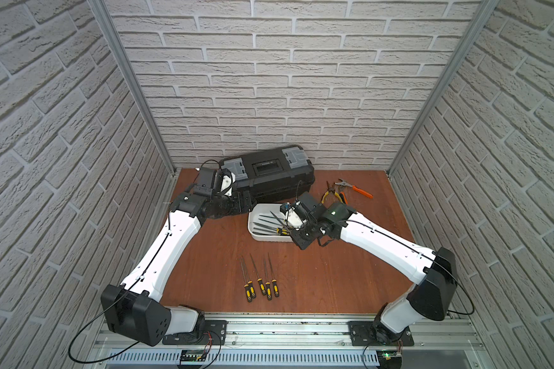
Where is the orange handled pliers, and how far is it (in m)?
(341, 183), 1.161 m
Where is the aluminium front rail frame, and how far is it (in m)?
(327, 332), 0.771 m
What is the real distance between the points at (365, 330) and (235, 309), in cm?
43.9
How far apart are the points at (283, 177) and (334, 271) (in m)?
0.428
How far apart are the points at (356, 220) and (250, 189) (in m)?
0.507
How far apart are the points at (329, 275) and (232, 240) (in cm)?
41.7
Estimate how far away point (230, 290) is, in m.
0.848
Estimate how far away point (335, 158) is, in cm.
121.1
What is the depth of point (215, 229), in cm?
100.0
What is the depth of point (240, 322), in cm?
78.7
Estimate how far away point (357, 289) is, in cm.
85.4
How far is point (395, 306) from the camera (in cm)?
59.0
